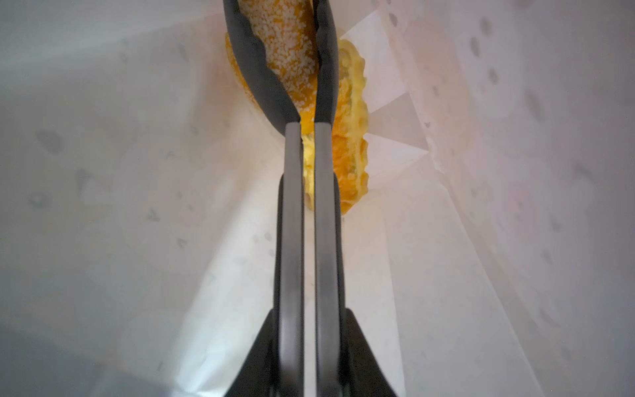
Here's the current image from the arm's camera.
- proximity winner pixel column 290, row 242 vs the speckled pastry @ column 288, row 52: Pixel column 290, row 242.
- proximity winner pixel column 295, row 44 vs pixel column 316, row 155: Pixel column 316, row 155.
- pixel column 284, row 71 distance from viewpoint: 111 mm.
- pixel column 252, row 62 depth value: 98 mm.
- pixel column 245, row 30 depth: 99 mm.
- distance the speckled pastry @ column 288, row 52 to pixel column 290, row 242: 87 mm.
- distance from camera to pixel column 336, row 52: 103 mm.
